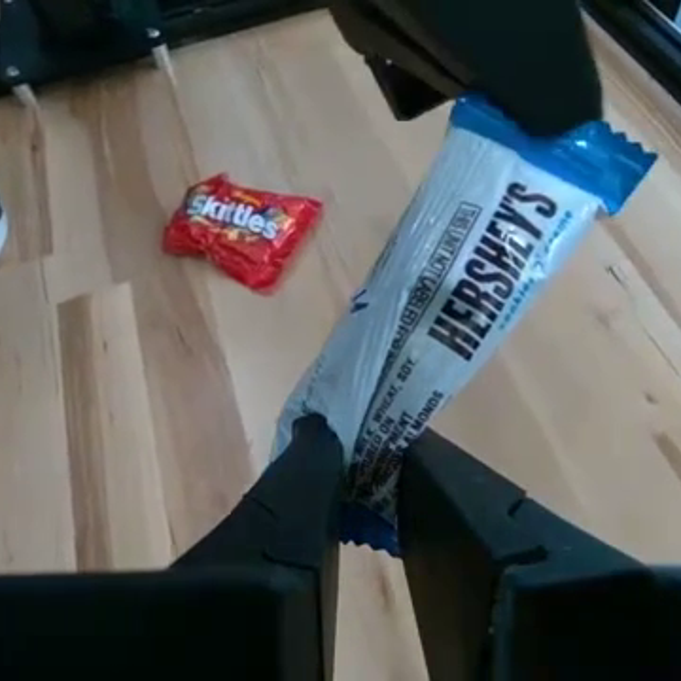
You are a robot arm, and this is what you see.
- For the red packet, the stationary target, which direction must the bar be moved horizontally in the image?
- Left
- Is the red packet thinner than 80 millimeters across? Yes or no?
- Yes
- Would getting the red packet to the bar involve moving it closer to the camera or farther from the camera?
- Closer
